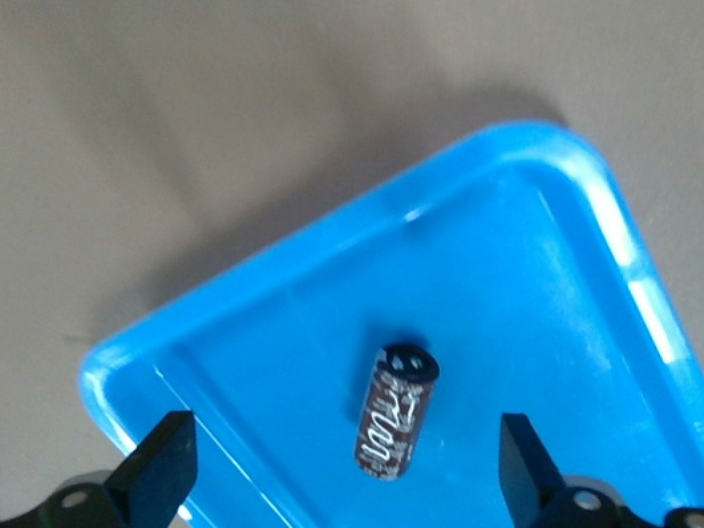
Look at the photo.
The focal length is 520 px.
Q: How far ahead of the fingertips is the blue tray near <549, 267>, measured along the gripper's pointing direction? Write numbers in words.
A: Seven centimetres
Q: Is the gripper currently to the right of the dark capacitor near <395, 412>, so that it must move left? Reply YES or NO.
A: NO
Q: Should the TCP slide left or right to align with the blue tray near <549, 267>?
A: Right
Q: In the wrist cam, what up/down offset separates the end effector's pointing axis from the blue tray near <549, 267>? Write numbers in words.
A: Up: five centimetres
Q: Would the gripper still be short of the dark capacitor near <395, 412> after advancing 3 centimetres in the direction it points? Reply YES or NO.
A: YES
